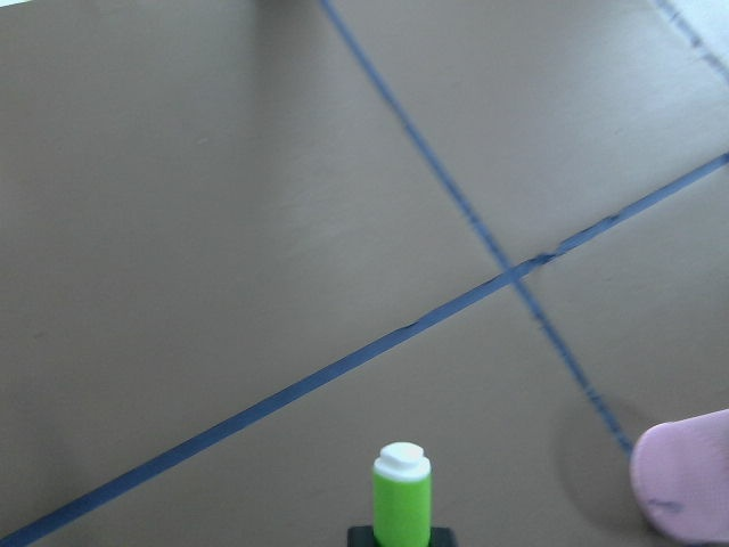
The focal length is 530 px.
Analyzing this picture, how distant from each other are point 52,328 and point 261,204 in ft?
0.555

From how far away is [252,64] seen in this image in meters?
0.480

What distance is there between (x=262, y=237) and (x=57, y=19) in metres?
0.271

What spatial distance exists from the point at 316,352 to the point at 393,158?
193 mm

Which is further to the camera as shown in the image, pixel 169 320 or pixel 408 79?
pixel 408 79

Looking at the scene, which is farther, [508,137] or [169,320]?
[508,137]

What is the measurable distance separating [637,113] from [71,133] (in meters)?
0.550

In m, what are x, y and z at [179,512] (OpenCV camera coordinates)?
(-0.111, 0.141, 0.315)

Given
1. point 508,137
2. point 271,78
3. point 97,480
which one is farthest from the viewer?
point 508,137

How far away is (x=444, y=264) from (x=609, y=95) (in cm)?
30.9

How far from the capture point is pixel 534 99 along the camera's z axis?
54.4cm

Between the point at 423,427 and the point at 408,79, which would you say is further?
the point at 408,79

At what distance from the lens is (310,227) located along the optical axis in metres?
0.420

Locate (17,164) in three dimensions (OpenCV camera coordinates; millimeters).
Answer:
(-256, -82, 389)

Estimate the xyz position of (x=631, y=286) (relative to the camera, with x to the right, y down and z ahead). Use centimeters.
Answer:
(23.5, 0.9, 46.6)

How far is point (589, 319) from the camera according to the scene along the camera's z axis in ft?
1.445

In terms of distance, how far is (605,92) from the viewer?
0.573 metres

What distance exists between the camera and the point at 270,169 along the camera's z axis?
43.6cm

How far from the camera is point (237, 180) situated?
1.392 feet

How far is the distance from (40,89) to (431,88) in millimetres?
339

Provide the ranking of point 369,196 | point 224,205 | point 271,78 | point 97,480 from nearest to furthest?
1. point 97,480
2. point 224,205
3. point 369,196
4. point 271,78

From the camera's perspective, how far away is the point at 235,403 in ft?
1.147

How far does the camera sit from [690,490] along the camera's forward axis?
37.2cm
